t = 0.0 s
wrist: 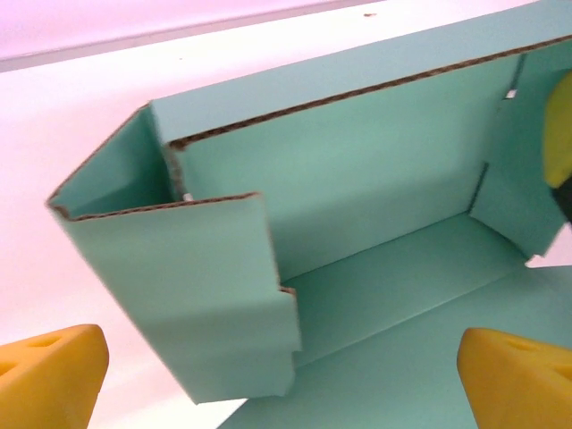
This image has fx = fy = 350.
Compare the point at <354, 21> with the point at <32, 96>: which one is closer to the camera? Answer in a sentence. That would be the point at <32, 96>.
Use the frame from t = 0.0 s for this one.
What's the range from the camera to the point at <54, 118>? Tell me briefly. 367 millimetres from the camera.
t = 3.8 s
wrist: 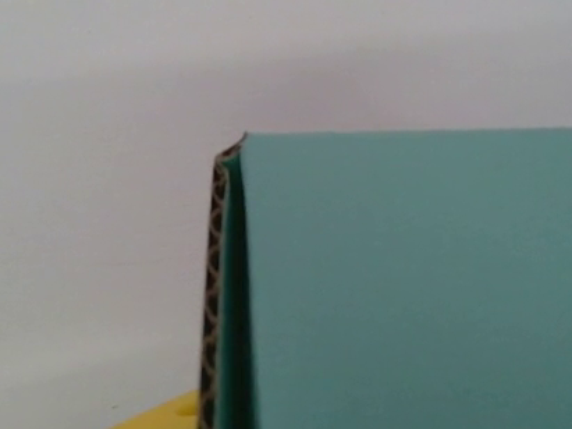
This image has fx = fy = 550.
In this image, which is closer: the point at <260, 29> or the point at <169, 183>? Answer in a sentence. The point at <169, 183> is closer.
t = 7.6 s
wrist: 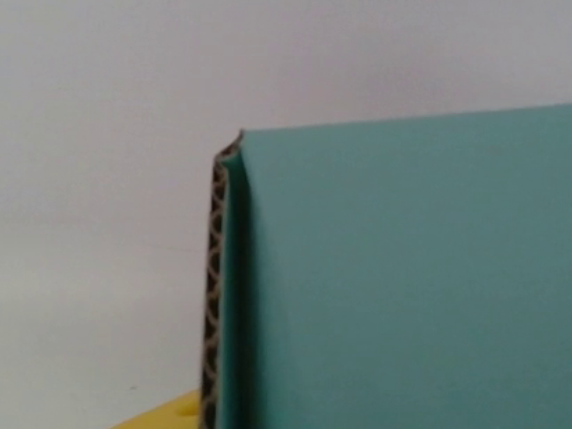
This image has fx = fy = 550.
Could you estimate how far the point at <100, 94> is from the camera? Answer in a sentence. The depth is 322 millimetres.
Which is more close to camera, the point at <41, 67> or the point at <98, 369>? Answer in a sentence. The point at <98, 369> is closest.
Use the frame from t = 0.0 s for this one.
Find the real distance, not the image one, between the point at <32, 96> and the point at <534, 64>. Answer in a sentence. They're about 446 millimetres apart.
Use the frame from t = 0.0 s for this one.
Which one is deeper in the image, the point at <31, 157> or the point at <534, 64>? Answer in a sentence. The point at <31, 157> lies farther out.
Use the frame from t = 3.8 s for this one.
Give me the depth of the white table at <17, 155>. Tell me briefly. Estimated at 314 millimetres.
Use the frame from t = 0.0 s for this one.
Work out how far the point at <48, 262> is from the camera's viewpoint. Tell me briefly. Depth: 307 millimetres.
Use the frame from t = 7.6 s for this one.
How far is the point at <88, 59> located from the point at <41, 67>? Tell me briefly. 29 millimetres or so.
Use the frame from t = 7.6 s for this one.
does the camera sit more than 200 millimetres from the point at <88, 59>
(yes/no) Yes
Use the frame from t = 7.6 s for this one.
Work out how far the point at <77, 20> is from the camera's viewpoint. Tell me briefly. 340 millimetres from the camera.
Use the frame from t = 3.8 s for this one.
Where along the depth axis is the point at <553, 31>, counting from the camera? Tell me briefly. Roughly 390 millimetres.
